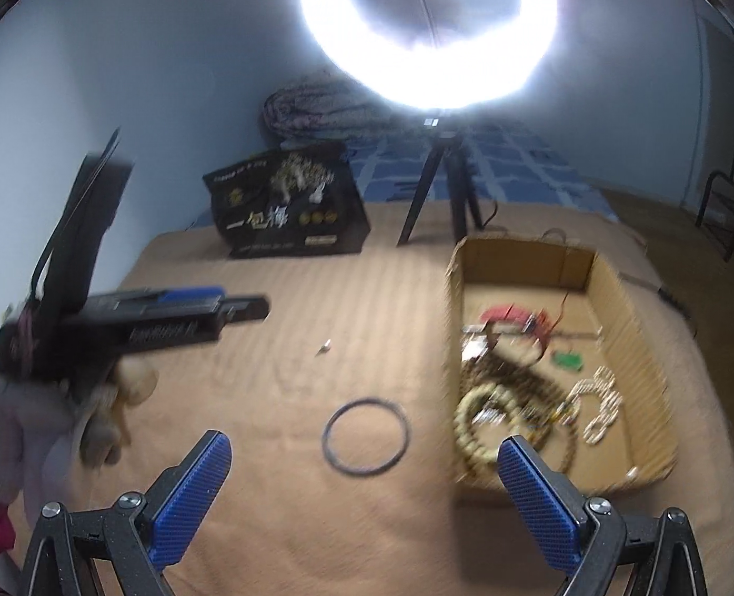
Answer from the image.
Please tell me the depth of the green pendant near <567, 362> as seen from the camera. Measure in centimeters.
25.9 cm
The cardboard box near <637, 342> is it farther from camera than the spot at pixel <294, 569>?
Yes
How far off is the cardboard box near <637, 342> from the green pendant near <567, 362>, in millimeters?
74 mm
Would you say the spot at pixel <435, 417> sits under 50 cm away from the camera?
Yes
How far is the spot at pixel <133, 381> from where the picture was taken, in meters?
0.148 m
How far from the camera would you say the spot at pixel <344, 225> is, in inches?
17.3 in
